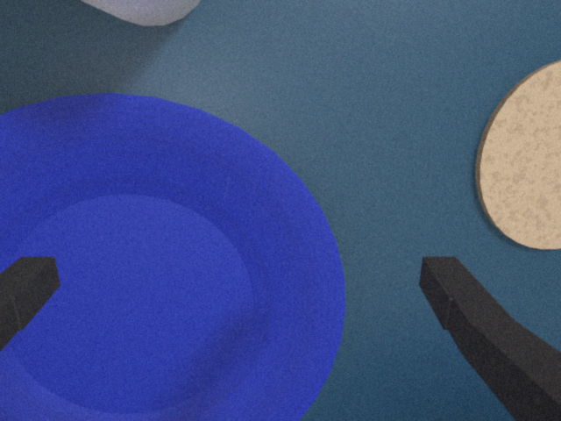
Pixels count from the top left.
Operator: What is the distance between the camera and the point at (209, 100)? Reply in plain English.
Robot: The camera is 0.191 m from the point at (209, 100).
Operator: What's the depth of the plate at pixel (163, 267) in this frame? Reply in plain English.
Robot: Roughly 0.203 m from the viewpoint.
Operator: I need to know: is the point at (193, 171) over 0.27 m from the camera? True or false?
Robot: false
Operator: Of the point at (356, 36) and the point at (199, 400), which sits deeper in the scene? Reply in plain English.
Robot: The point at (199, 400) is more distant.
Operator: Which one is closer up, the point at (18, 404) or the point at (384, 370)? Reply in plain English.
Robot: The point at (18, 404), it seems.
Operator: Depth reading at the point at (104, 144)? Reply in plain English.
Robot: About 0.178 m from the camera.
